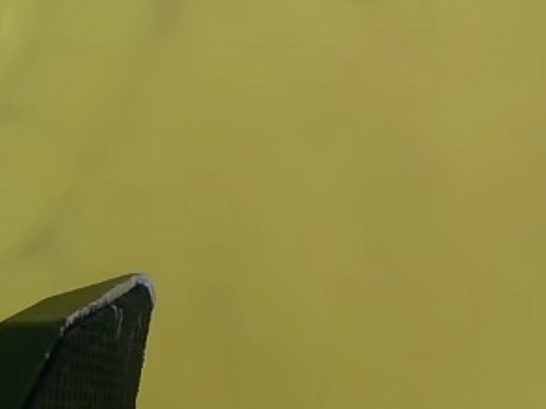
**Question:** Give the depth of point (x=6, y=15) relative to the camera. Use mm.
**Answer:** That's 206 millimetres.

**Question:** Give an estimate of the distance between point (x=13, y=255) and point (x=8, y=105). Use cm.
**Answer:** Somewhere around 4.1 centimetres.

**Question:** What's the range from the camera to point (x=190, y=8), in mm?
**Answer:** Maybe 210 millimetres.

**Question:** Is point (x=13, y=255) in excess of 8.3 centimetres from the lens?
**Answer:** yes

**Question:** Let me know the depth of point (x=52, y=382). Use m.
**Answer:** It's 0.070 metres away.

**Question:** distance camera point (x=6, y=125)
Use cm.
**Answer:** The depth is 19.6 centimetres.

